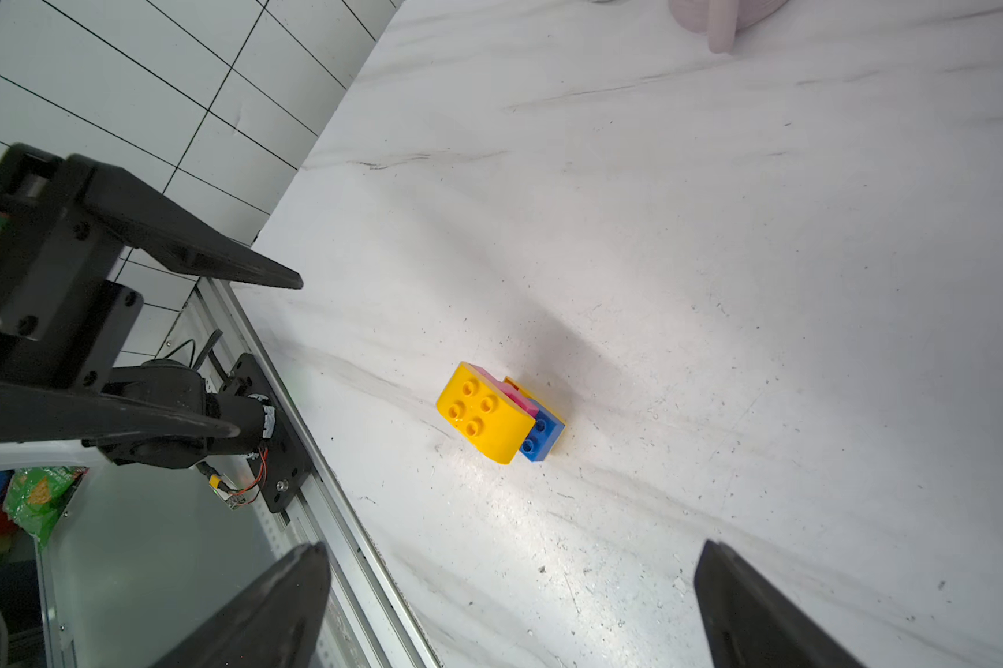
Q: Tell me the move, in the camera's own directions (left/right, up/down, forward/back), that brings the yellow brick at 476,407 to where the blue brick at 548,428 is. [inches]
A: right 1.9 / down 0.8 / forward 1.7
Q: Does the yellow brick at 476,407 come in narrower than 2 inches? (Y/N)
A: Y
